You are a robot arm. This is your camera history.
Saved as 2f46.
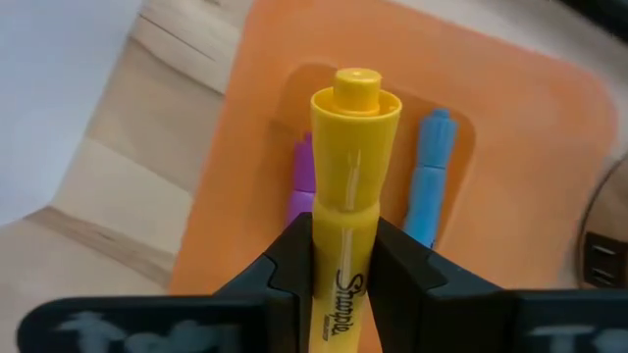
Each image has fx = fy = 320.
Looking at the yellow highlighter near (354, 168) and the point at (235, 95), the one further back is the point at (235, 95).
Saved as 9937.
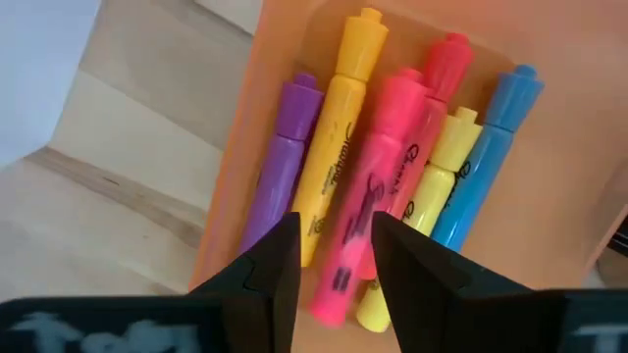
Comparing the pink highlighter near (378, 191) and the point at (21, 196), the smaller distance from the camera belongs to the pink highlighter near (378, 191).
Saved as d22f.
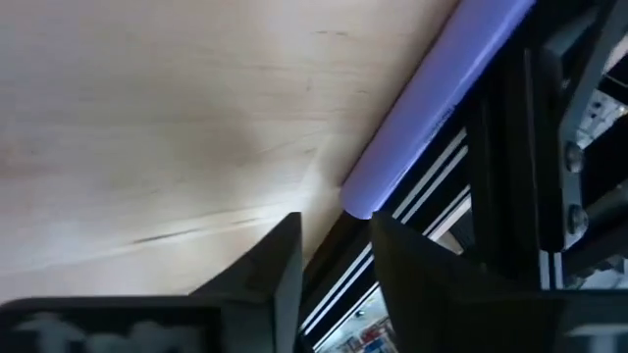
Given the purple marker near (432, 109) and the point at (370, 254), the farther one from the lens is the point at (370, 254).
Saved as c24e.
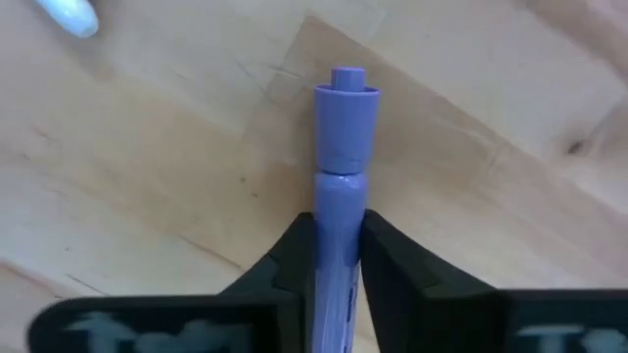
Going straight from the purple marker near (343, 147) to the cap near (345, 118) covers 8 mm.
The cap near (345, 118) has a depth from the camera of 87 mm.
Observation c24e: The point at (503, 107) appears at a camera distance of 99 mm.
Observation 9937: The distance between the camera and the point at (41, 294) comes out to 185 mm.
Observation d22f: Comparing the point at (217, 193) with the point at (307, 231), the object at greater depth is the point at (307, 231).
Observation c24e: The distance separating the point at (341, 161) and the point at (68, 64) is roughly 90 mm.
